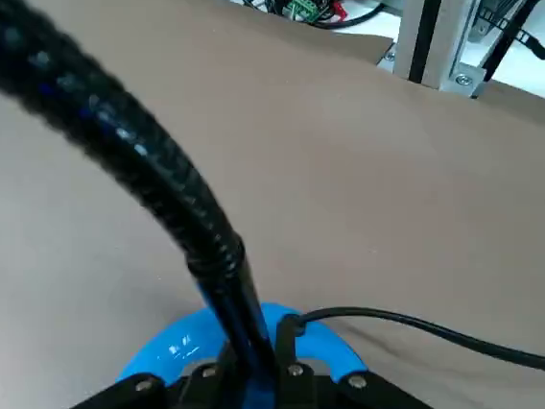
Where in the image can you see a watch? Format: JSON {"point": null}
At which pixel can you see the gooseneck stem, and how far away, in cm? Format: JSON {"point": [141, 149], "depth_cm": 5}
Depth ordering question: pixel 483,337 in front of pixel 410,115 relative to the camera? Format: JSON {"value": true}
